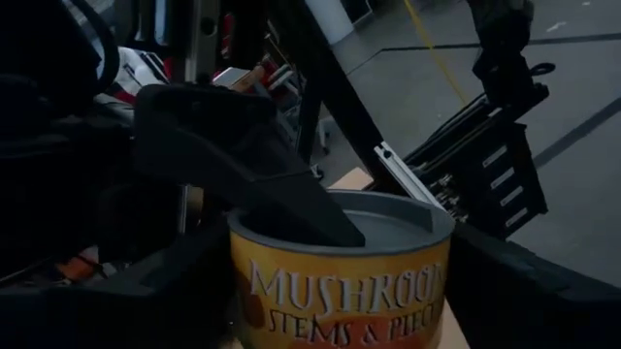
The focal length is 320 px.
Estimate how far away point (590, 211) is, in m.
1.17
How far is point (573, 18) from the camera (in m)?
2.37
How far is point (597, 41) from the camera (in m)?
1.99
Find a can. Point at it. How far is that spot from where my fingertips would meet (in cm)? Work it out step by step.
Where the fingertips would meet: pixel (341, 232), depth ≈ 11.0 cm
Can: pixel (331, 297), depth ≈ 7.0 cm
Ahead = object depth − fingertip depth = 7.0 − 11.0 = -4.0 cm
Right of the fingertips ≈ -0.6 cm
Down from the fingertips ≈ 0.8 cm
Straight-line distance = √(ahead² + right² + down²) = √((-4.0)² + (-0.6)² + 0.8²) = 4.1 cm
